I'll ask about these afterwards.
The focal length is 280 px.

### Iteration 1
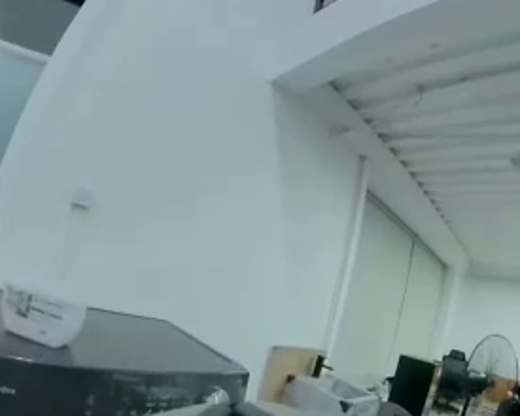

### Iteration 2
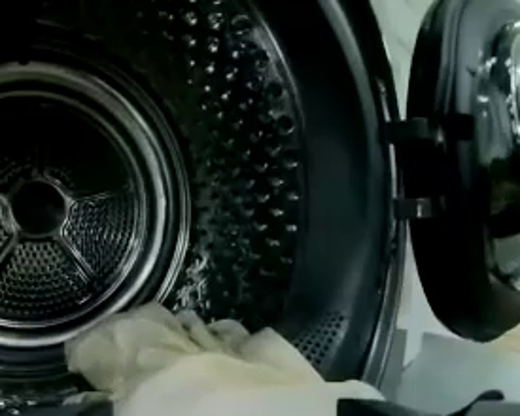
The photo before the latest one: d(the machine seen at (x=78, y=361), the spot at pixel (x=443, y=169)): 10.6ft.
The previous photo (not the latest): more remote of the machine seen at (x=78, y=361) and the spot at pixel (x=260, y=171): The spot at pixel (x=260, y=171).
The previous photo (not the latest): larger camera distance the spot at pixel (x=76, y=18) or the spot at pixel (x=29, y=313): The spot at pixel (x=76, y=18).
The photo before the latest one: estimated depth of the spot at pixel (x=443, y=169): 8.8ft.
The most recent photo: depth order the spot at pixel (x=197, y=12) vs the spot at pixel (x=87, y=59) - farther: The spot at pixel (x=87, y=59).
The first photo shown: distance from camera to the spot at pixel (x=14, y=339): 1.1ft.
